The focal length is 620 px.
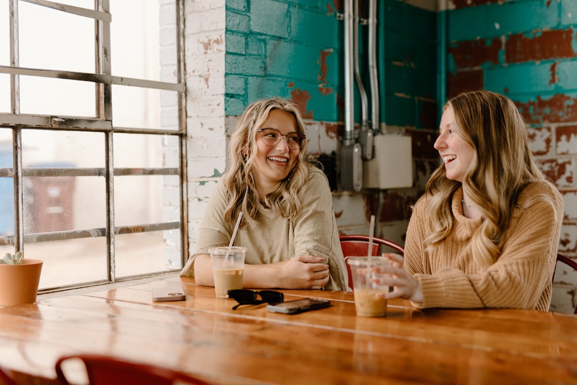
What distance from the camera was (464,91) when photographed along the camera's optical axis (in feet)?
11.6

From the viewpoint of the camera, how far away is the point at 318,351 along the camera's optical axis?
1239 millimetres

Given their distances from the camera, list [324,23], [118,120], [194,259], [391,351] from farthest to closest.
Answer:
[324,23]
[118,120]
[194,259]
[391,351]

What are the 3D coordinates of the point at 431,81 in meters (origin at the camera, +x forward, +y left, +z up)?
(3.65, -0.85, 0.66)

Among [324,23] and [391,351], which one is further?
[324,23]

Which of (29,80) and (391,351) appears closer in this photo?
(391,351)

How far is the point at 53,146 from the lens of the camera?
227cm

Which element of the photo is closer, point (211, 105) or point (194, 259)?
point (194, 259)

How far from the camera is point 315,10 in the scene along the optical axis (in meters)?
2.94

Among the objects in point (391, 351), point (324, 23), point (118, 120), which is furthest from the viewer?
point (324, 23)

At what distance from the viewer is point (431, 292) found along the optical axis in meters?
1.59

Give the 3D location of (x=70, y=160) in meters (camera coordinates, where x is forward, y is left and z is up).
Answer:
(2.32, 0.82, 0.12)

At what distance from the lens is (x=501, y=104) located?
192 cm

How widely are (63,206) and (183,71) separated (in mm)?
789

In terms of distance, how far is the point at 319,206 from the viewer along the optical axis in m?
2.20

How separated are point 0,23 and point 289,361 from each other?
163cm

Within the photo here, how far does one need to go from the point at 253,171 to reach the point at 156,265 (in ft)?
2.24

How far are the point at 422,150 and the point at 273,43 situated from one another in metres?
1.28

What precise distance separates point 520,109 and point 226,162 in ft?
5.50

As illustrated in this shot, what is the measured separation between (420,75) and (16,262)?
2520mm

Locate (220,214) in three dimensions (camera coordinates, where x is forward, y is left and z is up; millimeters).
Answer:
(2221, 244, -79)

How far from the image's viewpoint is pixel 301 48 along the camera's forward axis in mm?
2869

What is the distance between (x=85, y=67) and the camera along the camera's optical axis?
237cm
